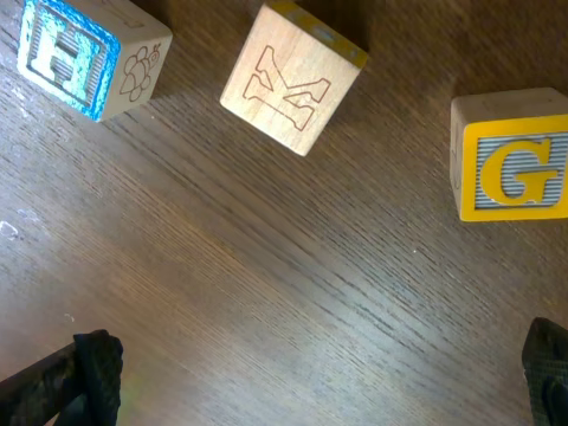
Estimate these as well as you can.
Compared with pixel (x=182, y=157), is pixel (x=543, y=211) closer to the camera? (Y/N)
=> Y
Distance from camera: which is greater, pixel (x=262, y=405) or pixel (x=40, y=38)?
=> pixel (x=262, y=405)
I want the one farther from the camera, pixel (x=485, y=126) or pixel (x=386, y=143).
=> pixel (x=386, y=143)
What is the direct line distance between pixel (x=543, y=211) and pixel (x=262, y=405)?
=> approximately 19.5 cm
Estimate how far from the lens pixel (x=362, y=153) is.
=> approximately 14.0 cm
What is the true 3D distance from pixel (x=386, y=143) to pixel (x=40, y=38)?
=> approximately 11.4 cm
